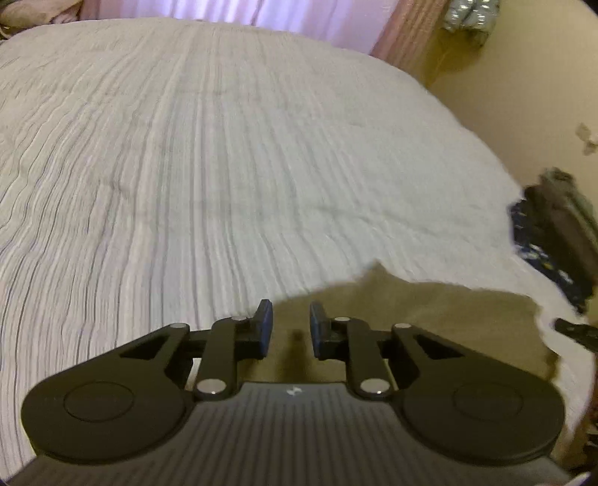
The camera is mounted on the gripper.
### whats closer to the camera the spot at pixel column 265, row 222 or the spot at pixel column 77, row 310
spot at pixel column 77, row 310

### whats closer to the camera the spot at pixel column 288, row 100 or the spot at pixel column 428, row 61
spot at pixel column 288, row 100

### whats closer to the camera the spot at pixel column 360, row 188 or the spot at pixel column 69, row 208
spot at pixel column 69, row 208

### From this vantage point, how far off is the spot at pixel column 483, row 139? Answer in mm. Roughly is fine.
1570

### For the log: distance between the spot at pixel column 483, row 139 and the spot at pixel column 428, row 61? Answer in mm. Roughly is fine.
698

